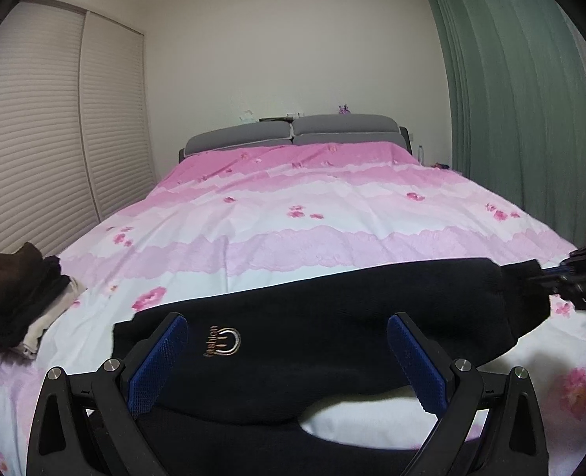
At which pixel can you see the grey headboard, and how far away, in centimetres? If it isn't there, say "skip". -> <294, 130>, 177.6 centimeters
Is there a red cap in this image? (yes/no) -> No
Distance of the spot at <203, 137> from the lens in centimetres? -> 180.0 centimeters.
i need the depth for the spot at <253, 57>
(in centimetres) -> That's 169.4 centimeters.
Do you have the pink bedspread in sight? (yes/no) -> Yes
